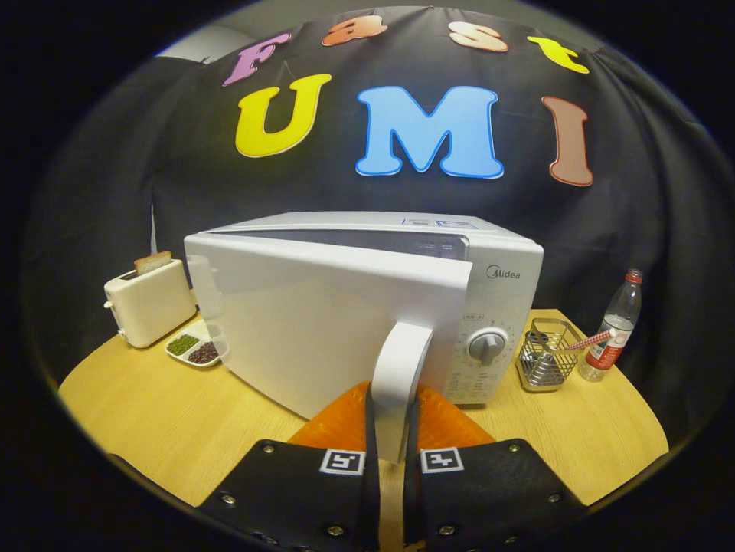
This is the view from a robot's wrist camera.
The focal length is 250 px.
Tell me the distance from the viewpoint to pixel <573, 375>.
A. 166 mm B. 259 mm C. 107 mm D. 404 mm
B
I want to know how far the round grey dial at pixel <485, 345> is from the camera.
A. 199 mm B. 116 mm
A
What distance is the white microwave at pixel <385, 307> from the camera at?
A. 81 mm B. 124 mm
B
Is pixel <296, 393> more in the foreground than the small white dish at pixel <191, 345>?
A. No B. Yes
B
How far back from the lens is pixel <231, 319>?
A. 219 mm B. 106 mm
A
